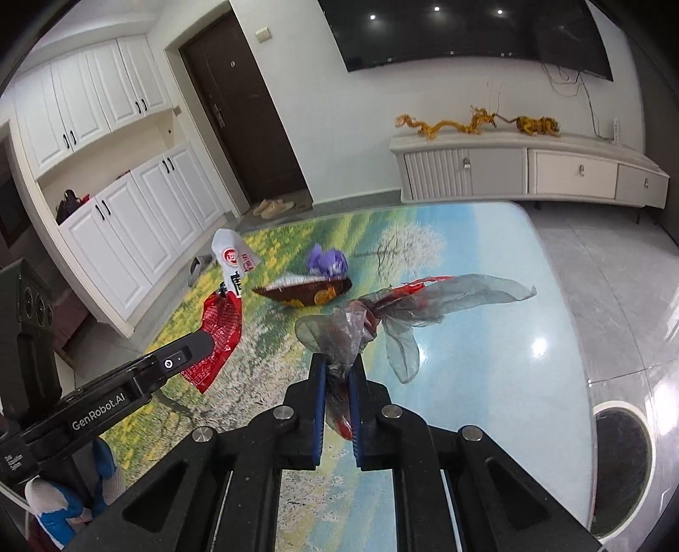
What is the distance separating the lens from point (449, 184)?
1024mm

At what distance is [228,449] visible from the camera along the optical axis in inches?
2.63

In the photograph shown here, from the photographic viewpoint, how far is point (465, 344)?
0.679 ft

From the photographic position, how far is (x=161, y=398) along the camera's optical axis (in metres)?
0.274

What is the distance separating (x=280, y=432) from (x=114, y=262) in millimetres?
1967

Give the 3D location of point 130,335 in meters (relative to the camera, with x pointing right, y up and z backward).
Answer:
(-1.462, -0.281, -1.429)

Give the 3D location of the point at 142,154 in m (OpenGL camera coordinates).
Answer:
(-1.720, 1.264, -1.591)

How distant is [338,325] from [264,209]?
2.141 m

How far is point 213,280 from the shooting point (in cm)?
45.9

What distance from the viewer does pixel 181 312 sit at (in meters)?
0.417

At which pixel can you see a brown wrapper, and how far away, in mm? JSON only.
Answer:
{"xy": [306, 293], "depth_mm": 297}

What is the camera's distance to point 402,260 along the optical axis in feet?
1.041

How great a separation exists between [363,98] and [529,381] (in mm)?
1422

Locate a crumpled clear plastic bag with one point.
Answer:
(382,314)

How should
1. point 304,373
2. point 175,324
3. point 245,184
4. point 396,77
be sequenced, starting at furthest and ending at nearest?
point 245,184, point 396,77, point 175,324, point 304,373

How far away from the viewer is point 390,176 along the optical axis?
1.361 meters

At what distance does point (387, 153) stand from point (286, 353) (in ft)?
4.427

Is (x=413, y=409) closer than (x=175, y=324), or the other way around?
(x=413, y=409)
